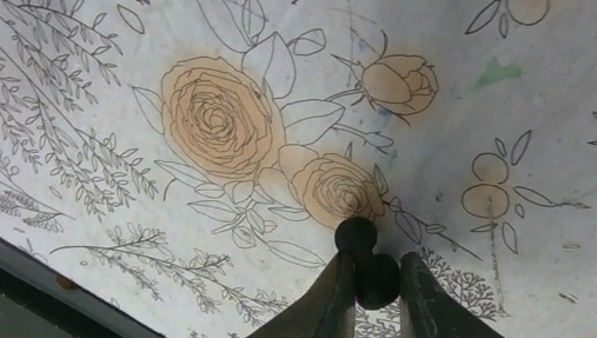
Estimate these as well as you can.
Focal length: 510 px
**From the viewpoint of this shot, is the point at [585, 22] under 2 inches away?
A) Yes B) No**
B

**Measure the point at [154, 132] to the point at [403, 211], straight line.
A) 15.4 inches B) 3.2 inches C) 7.0 inches**
B

**Quick one: depth of the point at [458, 282]?
A) 5.8 inches B) 10.4 inches**
A

**What depth does the camera see the point at [206, 183] at?
A) 4.0 inches B) 6.7 inches**
B

**What is the distance between the camera and the point at [325, 199]?
A) 6.0 inches B) 9.6 inches**
A

**please estimate depth for the point at [154, 132]
A) 6.6 inches B) 30.9 inches C) 14.3 inches**
A

